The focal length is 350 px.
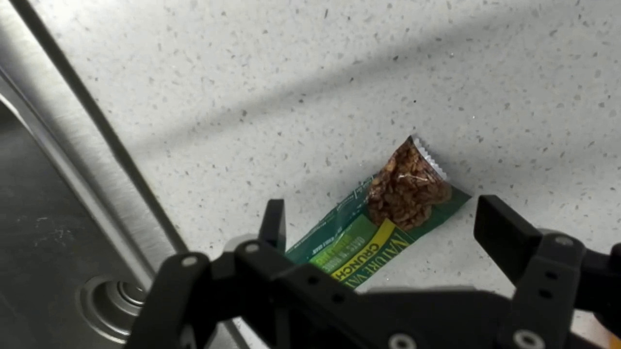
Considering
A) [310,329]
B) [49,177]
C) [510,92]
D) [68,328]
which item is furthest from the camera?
[68,328]

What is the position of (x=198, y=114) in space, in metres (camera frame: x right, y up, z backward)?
(-0.062, 0.030, -0.190)

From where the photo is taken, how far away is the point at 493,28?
0.532ft

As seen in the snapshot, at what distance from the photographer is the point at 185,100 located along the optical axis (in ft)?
0.61

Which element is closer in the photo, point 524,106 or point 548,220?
point 524,106

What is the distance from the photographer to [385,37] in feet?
0.55

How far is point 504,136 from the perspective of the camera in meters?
0.18

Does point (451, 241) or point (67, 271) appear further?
point (67, 271)

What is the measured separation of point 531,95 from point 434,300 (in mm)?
132

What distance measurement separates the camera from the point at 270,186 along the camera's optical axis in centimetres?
20.5

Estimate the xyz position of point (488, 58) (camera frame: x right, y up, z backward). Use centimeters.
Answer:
(8.3, 5.3, -16.8)

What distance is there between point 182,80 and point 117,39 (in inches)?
1.43

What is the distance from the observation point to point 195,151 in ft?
0.65

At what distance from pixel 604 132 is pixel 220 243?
221 mm

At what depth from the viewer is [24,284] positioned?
1.419ft

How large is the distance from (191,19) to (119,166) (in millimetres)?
94

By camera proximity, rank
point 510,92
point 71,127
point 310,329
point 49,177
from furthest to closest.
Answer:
point 49,177 → point 71,127 → point 510,92 → point 310,329

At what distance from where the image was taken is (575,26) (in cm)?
15.9

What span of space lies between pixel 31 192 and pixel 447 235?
1.349 feet

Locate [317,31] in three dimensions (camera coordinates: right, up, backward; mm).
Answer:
(2, 66, -168)

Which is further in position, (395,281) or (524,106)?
(395,281)

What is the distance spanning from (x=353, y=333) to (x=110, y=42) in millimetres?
180

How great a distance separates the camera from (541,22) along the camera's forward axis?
0.524 feet
